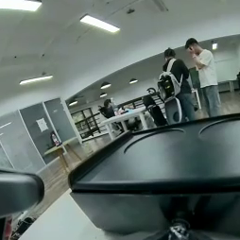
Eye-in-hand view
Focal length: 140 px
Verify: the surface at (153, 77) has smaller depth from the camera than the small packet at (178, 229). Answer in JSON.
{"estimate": false}
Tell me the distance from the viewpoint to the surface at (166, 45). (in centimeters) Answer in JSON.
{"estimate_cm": 405.3}
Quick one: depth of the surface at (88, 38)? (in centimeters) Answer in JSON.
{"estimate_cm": 491.4}
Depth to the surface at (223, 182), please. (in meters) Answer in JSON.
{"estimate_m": 0.059}
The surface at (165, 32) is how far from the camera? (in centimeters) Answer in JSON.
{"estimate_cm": 394.6}
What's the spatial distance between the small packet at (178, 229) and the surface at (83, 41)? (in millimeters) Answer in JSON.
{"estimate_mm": 5777}
